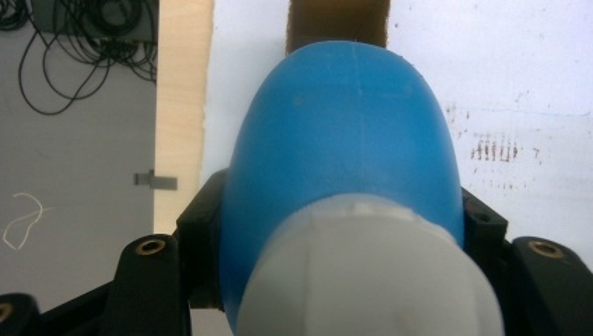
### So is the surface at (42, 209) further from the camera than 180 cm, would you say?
No

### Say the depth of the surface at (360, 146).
7.9 cm

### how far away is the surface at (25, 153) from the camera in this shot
115.9 cm

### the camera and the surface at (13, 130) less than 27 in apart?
No

